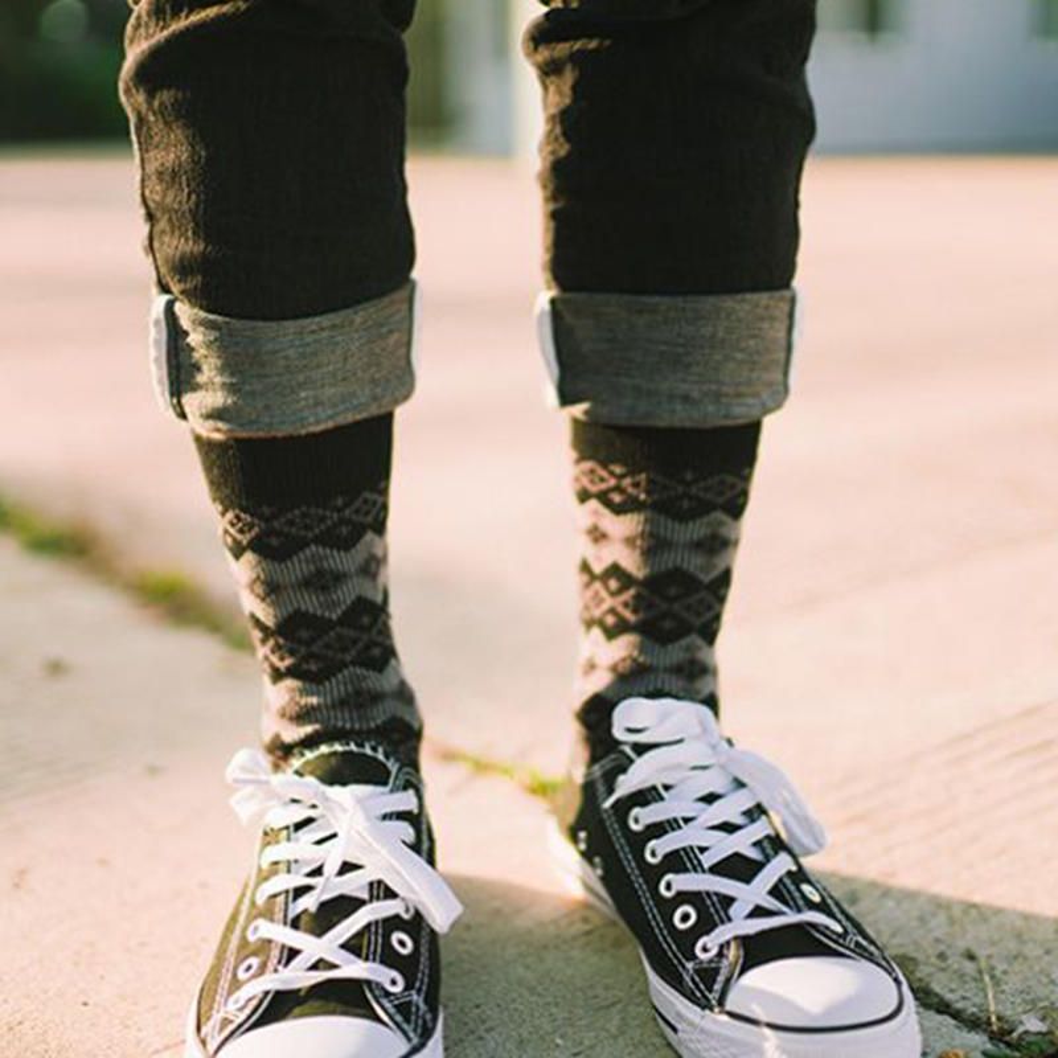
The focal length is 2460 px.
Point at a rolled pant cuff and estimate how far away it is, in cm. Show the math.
Pixel: (283, 366)
Endpoints: (154, 374), (413, 359)
Apparent size = sqrt((413 - 154)**2 + (374 - 359)**2) = 259 px
Actual size ~ 13.7 cm
Depth = focal length * actual size / apparent size = 2460 * 13.7 / 259 = 130.1 cm
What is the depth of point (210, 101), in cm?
125.3
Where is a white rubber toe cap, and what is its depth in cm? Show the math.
Pixel: (815, 993)
Endpoints: (729, 993), (899, 993)
Apparent size = 899 - 729 = 170 px
Actual size ~ 8.7 cm
Depth = focal length * actual size / apparent size = 2460 * 8.7 / 170 = 125.9 cm
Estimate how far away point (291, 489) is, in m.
1.320
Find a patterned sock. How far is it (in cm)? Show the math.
Pixel: (315, 581)
Endpoints: (288, 438), (344, 734)
Apparent size = sqrt((344 - 288)**2 + (734 - 438)**2) = 301 px
Actual size ~ 16.5 cm
Depth = focal length * actual size / apparent size = 2460 * 16.5 / 301 = 134.9 cm
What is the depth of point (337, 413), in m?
1.308
